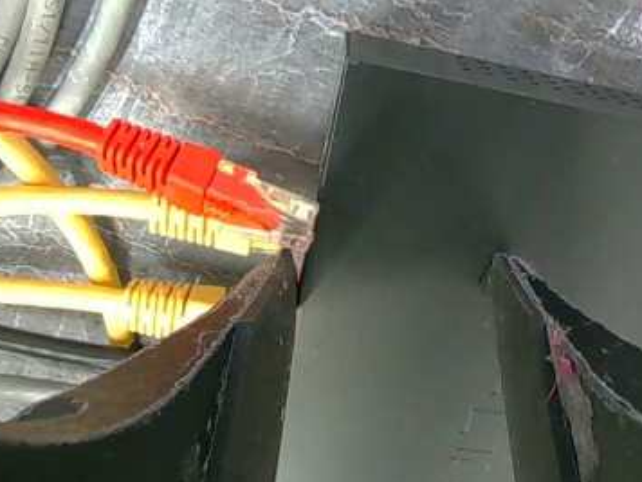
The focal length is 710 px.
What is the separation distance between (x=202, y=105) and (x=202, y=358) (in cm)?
8.2

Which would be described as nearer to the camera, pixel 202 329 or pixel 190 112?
pixel 202 329

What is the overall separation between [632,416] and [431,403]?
103mm

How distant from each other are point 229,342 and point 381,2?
84 millimetres

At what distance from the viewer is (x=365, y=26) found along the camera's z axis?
5.97 inches

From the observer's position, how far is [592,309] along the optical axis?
0.505 ft

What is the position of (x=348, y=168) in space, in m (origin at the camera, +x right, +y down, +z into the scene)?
(0.006, -0.014, 0.140)

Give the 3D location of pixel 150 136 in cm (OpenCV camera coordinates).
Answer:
(-3.3, -2.1, 14.3)

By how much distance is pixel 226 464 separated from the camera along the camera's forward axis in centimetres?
9.3

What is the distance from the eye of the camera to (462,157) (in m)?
0.138

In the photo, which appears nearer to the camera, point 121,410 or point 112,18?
point 121,410

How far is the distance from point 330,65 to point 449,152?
0.037 m

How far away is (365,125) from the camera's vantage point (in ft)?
0.445

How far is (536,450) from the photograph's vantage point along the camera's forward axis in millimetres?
103

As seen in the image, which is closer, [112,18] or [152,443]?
[152,443]

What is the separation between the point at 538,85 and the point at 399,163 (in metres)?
0.034

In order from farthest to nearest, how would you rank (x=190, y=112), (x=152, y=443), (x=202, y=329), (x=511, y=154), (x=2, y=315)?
(x=2, y=315), (x=190, y=112), (x=511, y=154), (x=202, y=329), (x=152, y=443)

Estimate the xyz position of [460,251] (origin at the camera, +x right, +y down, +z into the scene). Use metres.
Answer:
(0.030, 0.002, 0.148)

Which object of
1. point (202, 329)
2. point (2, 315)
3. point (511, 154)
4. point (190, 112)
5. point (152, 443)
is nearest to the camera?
point (152, 443)

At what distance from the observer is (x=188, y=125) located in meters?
0.164

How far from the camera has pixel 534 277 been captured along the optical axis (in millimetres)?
127

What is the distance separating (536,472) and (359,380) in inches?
2.51

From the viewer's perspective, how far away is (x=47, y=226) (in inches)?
6.94
